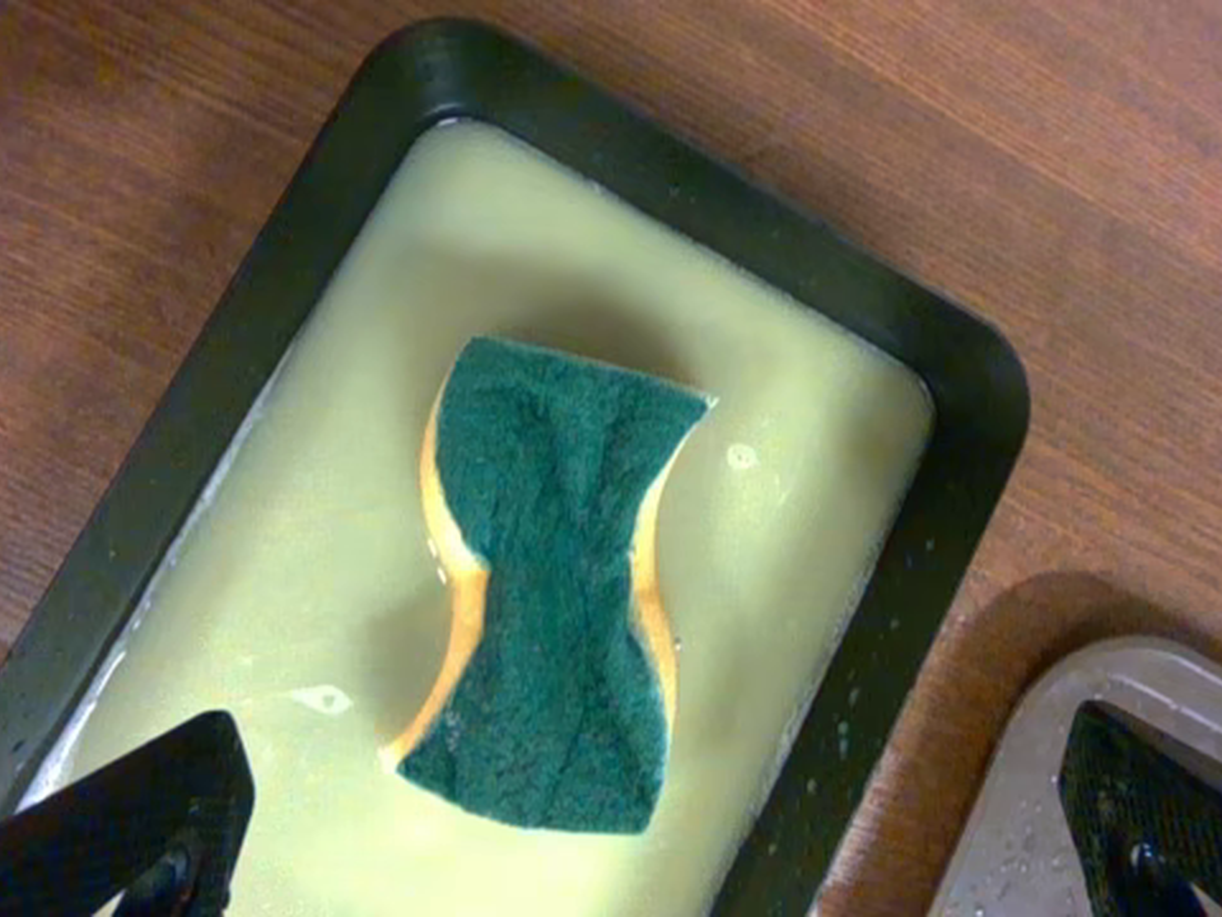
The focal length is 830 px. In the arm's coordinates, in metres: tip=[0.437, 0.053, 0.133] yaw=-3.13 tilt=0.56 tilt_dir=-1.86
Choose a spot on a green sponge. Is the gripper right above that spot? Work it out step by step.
Green sponge: at (538, 737)
Going straight down, the gripper lands at: (576, 629)
Gap right in the image: about -0.008 m
Gap up in the image: about -0.026 m
Image right, in the arm's axes = (cos(yaw), sin(yaw)) = (cos(-3.13), sin(-3.13)) = (-1.000, -0.012)
Image up, in the arm's axes = (-sin(yaw), cos(yaw)) = (0.012, -1.000)
Move = gap right * image right + gap up * image up = -0.008 * (-1.000, -0.012) + (-0.026) * (0.012, -1.000) = (0.008, 0.026) m
Target = tip + move = (0.437, 0.053) + (0.008, 0.026) = (0.445, 0.079) m
Length of the move = sqrt(0.008^2 + 0.026^2) = 0.027 m
Lined up (within 0.02 m)? 0.027 >= 0.02, so no
